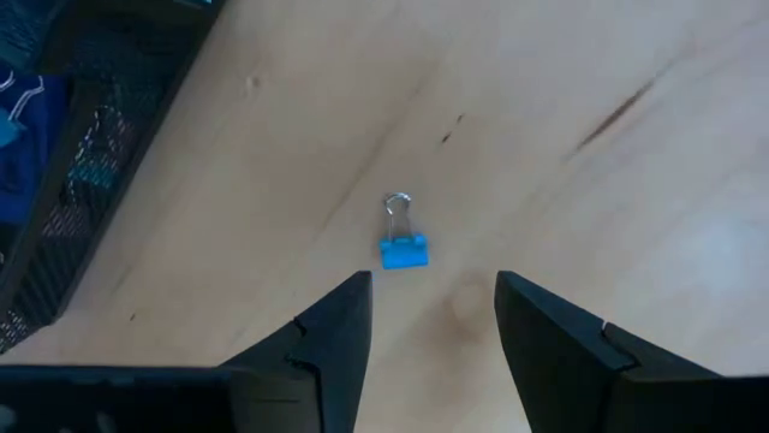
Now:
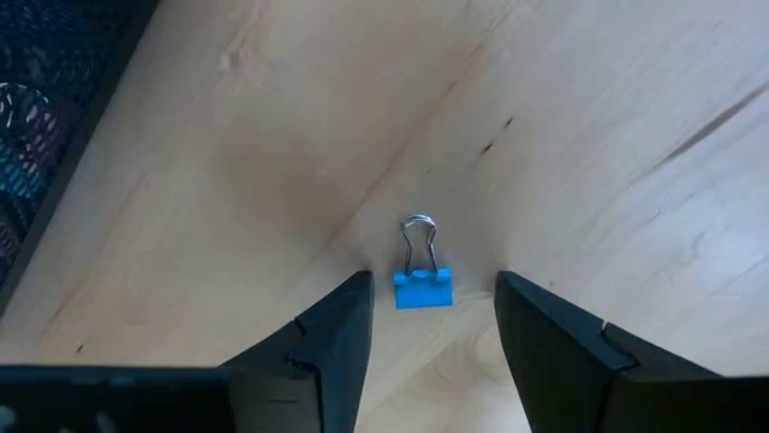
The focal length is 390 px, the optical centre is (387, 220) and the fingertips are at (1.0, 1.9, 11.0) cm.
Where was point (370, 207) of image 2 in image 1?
[360, 189]
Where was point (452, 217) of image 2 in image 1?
[423, 192]
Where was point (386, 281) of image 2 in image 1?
[373, 248]
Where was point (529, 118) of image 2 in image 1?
[475, 114]
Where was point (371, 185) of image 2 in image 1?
[360, 172]
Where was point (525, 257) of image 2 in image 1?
[484, 227]
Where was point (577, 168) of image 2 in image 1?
[515, 153]
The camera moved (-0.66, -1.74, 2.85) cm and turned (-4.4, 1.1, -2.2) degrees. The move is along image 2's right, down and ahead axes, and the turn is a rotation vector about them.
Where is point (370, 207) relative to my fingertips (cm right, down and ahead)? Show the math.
In image 1: (360, 189)
Lens distortion: small
Corrected for the turn = (360, 189) rotated by (4.4, -1.1, 2.2) degrees = (354, 157)
Shift in y = 157 − 207 = -50 px
Pixels from centre = 157 − 220 = -63 px
Depth = (focal length × move down − pixels from centre × move ahead) / shift = (390 × (-1.74) − (-63) × 2.85) / (-50) = (-678.6 − (-179.55)) / (-50) = -499.05 / (-50) = 10.0 cm
Right of the camera = (x − centre x) × depth / focal length = (370 − 387) × 10.0 / 390 = -0.4 cm
Down from the camera = (y − centre y) × depth / focal length = (207 − 220) × 10.0 / 390 = -0.3 cm
Offset = (right, down, depth) − fingertips = (-0.4, -0.3, 10.0) − (1.0, 1.9, 11.0) = (-1.4, -2.2, -1.0) cm
Would closing now pinch that exact spot? no
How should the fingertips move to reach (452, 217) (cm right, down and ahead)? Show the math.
In image 1: (423, 192)
Lens distortion: small
Corrected for the turn = (423, 192) rotated by (4.4, -1.1, 2.2) degrees = (417, 163)
Shift in y = 163 − 217 = -54 px
Pixels from centre = 163 − 220 = -57 px
Depth = (focal length × move down − pixels from centre × move ahead) / shift = (390 × (-1.74) − (-57) × 2.85) / (-54) = (-678.6 − (-162.45)) / (-54) = -516.15 / (-54) = 9.6 cm
Right of the camera = (x − centre x) × depth / focal length = (452 − 387) × 9.6 / 390 = 1.6 cm
Down from the camera = (y − centre y) × depth / focal length = (217 − 220) × 9.6 / 390 = -0.1 cm
Offset = (right, down, depth) − fingertips = (1.6, -0.1, 9.6) − (1.0, 1.9, 11.0) = (0.6, -2.0, -1.4) cm
Would closing now pinch that exact spot? no
